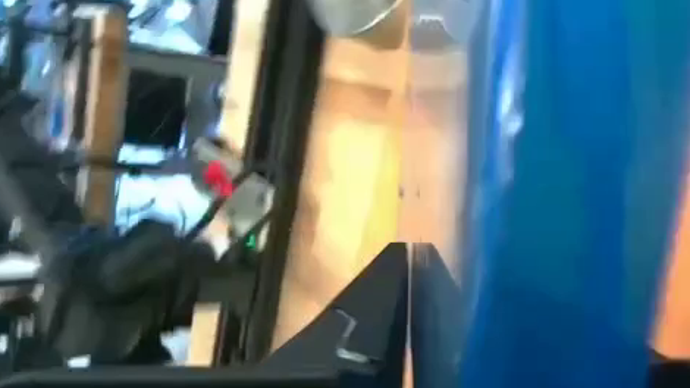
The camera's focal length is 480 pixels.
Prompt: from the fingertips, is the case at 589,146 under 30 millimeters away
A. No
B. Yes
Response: A.

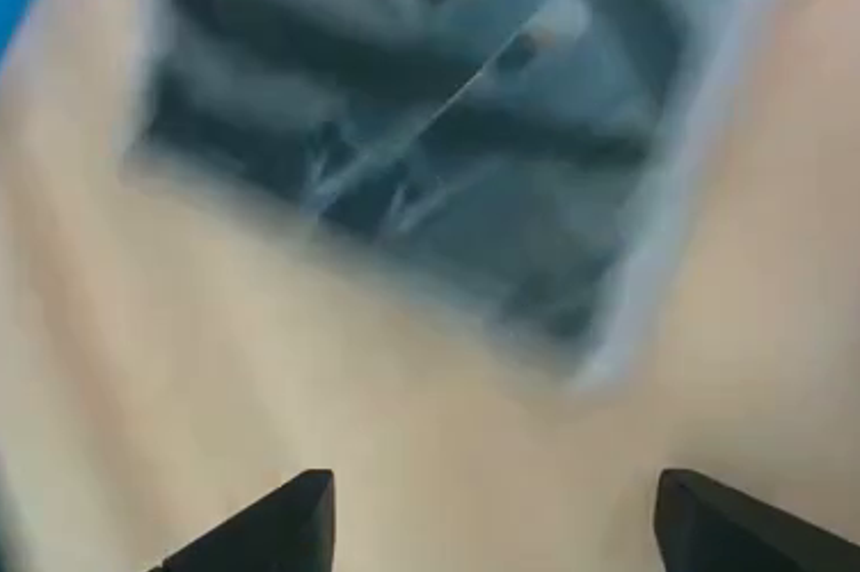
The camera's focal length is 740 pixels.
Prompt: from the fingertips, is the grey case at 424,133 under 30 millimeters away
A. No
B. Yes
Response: A.

